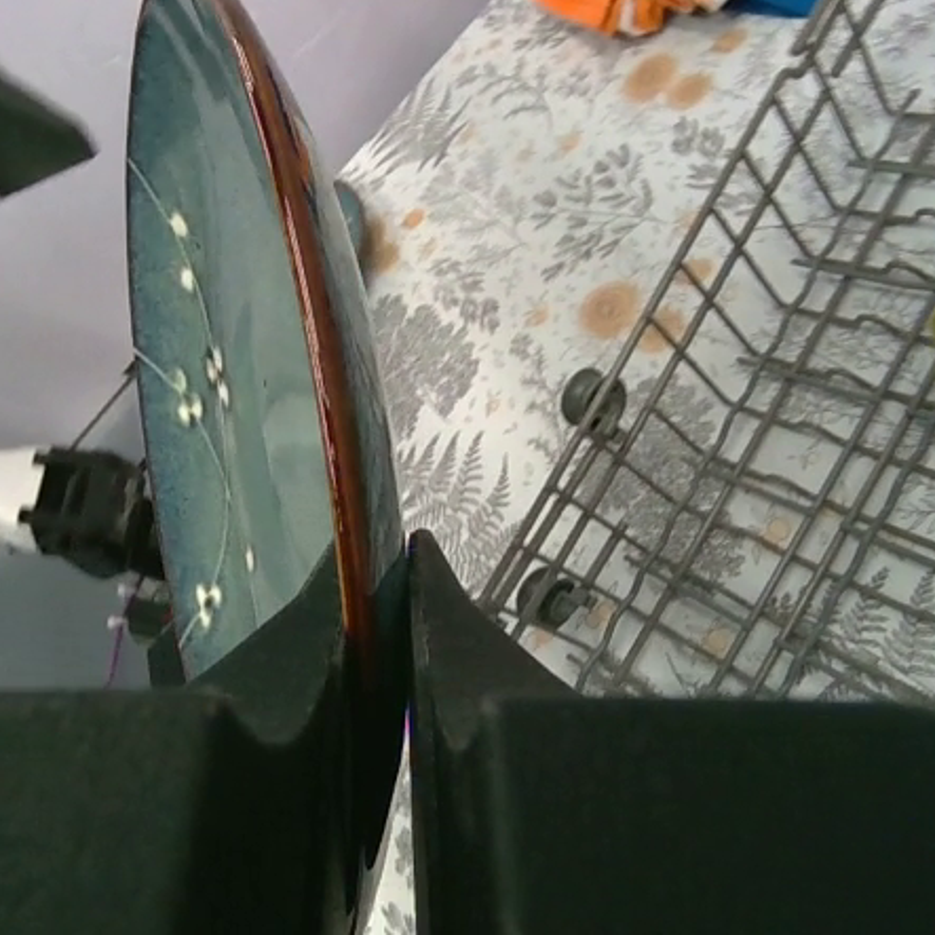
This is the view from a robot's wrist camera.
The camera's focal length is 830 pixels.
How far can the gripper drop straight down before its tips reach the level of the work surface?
approximately 286 mm
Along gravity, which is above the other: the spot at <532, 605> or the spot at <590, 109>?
the spot at <532, 605>
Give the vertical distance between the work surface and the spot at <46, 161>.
approximately 315 mm
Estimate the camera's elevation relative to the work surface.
approximately 390 mm
